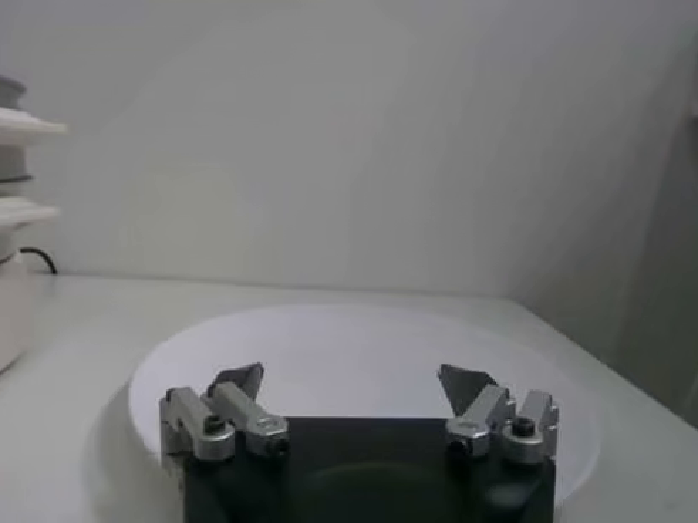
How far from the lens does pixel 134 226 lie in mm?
624

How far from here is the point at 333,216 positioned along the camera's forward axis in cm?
64.0

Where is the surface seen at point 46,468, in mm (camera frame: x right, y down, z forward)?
(-173, 118, 256)

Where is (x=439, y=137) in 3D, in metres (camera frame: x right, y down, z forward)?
(0.121, -0.166, 0.626)

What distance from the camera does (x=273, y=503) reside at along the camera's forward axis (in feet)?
0.394

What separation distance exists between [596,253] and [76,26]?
0.770 m

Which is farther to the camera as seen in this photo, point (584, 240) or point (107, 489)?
point (584, 240)

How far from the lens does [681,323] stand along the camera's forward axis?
0.720 meters

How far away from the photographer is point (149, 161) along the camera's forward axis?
60.6 centimetres

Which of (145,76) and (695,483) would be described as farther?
(145,76)

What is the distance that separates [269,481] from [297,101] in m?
0.545

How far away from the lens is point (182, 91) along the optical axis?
0.595m

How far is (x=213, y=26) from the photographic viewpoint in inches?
22.65

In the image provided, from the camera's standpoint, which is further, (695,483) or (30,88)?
(30,88)

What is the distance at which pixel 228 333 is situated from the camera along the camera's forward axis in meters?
0.407

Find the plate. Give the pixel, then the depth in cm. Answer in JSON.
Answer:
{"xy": [354, 363], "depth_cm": 41.7}

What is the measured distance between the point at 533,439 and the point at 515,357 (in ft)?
0.897

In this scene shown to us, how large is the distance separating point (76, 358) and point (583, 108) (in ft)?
2.183
